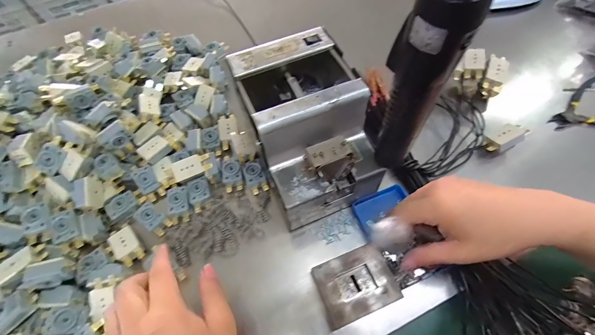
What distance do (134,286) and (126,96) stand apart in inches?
12.88

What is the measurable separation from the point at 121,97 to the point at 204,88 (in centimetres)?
12.4

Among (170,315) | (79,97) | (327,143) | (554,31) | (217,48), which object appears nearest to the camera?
(170,315)

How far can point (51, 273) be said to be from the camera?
0.32 m

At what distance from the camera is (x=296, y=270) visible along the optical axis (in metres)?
0.35

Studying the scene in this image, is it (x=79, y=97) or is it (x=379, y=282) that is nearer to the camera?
(x=379, y=282)

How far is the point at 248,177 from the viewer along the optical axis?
39.4 centimetres

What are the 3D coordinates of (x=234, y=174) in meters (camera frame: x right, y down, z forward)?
(-0.087, 0.009, 0.396)

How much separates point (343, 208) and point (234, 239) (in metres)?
0.15

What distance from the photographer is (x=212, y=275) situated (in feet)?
0.94

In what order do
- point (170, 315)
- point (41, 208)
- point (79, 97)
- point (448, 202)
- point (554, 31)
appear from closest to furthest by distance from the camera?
point (170, 315) → point (448, 202) → point (41, 208) → point (79, 97) → point (554, 31)

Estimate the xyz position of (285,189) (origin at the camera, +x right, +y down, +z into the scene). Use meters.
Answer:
(-0.013, 0.024, 0.312)

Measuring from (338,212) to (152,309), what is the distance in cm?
23.0

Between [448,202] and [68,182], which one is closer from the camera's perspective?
[448,202]

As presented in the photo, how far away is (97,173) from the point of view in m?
0.39

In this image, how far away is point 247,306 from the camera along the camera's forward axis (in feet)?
1.10

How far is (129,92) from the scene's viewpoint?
0.46 m

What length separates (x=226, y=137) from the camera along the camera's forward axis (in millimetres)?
429

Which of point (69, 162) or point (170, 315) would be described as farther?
point (69, 162)

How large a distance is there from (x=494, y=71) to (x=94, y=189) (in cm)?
58.1

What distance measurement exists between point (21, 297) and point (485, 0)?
484mm

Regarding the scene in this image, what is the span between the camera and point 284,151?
1.097ft

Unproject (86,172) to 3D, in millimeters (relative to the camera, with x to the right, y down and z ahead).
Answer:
(-284, 7, 385)
